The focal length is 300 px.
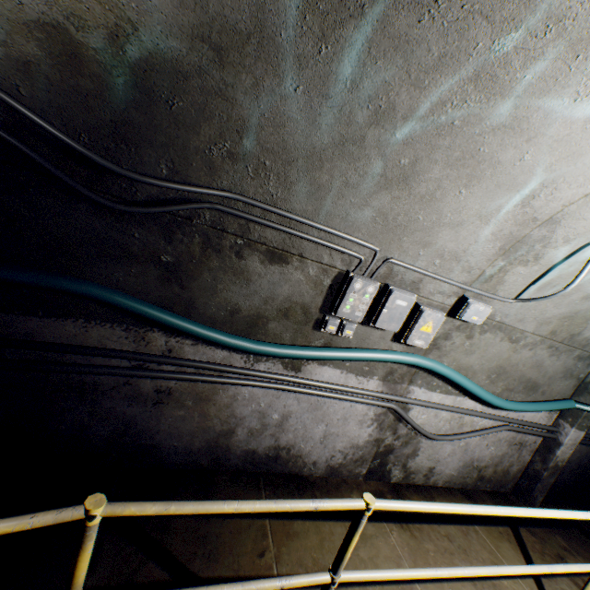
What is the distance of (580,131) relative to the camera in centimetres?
171

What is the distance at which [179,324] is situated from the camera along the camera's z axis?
7.17 feet

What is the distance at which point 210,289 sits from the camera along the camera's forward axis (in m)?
2.32

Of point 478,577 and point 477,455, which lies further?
point 477,455

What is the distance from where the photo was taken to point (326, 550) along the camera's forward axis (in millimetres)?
2498

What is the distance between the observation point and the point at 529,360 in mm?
3473

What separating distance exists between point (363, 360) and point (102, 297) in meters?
2.19

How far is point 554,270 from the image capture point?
8.98 ft

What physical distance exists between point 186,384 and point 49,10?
7.75ft

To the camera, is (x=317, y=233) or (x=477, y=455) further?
(x=477, y=455)

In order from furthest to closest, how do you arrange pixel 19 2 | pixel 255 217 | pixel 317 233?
pixel 317 233 → pixel 255 217 → pixel 19 2

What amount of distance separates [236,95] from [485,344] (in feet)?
10.9

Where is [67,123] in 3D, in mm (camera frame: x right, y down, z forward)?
(-1192, -897, 1547)

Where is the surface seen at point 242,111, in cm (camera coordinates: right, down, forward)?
(-30, -105, 168)

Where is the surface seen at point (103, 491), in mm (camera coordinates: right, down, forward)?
(-1520, 1564, 2344)

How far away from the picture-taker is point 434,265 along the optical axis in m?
2.61

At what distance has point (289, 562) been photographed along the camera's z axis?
2.31 metres

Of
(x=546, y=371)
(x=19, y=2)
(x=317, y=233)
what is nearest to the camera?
(x=19, y=2)

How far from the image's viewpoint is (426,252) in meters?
2.52

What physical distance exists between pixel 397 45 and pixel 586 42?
832 millimetres

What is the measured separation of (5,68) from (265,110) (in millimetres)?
1203

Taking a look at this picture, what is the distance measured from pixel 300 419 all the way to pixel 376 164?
2.43 metres
